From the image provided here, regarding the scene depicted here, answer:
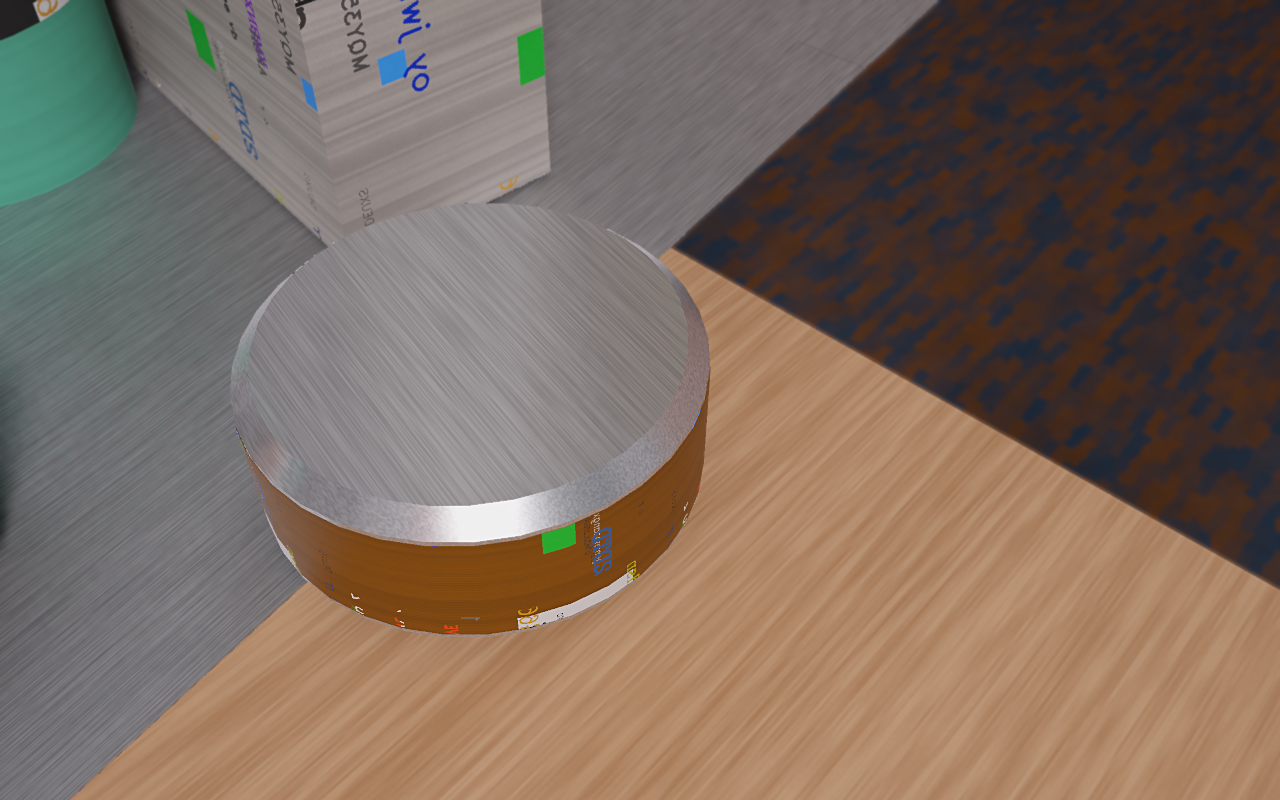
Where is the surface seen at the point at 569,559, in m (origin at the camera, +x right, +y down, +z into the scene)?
(-0.012, 0.026, 0.196)

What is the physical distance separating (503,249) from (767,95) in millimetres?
131

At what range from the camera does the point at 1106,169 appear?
1.751 metres

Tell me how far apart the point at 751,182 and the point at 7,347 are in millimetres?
1522

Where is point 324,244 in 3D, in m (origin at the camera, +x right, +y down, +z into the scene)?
(-0.075, -0.037, 0.284)

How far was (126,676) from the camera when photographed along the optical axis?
0.670ft

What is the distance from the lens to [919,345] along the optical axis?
1491 millimetres

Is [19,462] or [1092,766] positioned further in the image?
[19,462]

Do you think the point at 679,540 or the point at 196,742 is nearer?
the point at 196,742

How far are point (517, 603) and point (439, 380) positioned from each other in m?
0.040

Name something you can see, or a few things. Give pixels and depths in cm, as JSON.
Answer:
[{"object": "can", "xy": [475, 417], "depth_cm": 19.9}]

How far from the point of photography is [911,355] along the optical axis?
147.9 cm

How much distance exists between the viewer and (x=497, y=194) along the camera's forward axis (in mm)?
296

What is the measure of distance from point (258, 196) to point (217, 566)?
0.113 meters

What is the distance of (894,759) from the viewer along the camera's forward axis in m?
0.196

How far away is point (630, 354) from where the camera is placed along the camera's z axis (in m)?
0.209

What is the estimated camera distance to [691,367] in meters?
0.209

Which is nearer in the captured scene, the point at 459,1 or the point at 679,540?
the point at 679,540
